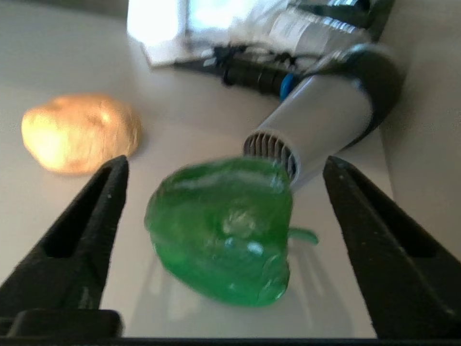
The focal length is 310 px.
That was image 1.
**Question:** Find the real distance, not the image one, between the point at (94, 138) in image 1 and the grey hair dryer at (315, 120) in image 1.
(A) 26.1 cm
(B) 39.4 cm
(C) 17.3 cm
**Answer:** C

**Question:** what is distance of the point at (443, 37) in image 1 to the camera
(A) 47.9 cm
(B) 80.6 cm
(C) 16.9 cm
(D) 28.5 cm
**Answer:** D

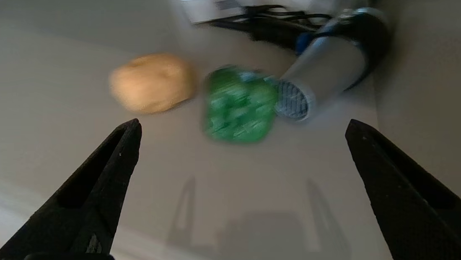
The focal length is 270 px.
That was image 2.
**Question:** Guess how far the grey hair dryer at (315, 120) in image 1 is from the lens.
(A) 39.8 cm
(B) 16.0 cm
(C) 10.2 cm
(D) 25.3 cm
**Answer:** D

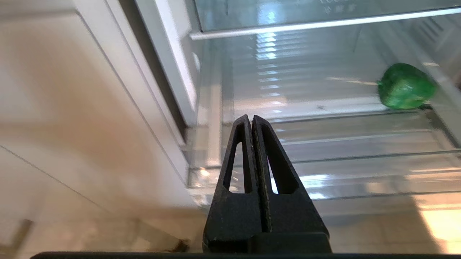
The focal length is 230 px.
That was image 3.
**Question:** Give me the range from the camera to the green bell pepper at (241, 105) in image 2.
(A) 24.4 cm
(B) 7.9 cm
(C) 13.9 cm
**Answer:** A

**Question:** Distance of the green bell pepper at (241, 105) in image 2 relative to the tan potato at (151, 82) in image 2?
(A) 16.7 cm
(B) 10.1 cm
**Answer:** B

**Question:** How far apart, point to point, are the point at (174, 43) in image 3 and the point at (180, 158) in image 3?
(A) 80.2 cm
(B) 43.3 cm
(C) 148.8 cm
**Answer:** B

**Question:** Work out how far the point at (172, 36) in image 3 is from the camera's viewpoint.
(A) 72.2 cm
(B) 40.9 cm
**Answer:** B

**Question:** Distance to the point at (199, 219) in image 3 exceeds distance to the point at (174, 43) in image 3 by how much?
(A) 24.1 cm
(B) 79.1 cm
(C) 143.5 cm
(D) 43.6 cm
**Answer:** B

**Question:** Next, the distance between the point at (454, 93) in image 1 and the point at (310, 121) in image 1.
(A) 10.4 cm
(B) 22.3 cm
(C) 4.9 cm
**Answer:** A

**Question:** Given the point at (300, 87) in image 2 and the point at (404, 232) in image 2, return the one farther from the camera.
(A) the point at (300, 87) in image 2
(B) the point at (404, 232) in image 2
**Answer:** A

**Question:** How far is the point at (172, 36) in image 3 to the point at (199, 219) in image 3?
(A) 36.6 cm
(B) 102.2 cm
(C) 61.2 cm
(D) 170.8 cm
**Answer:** B

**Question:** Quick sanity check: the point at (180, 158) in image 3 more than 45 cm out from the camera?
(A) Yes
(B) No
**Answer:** A

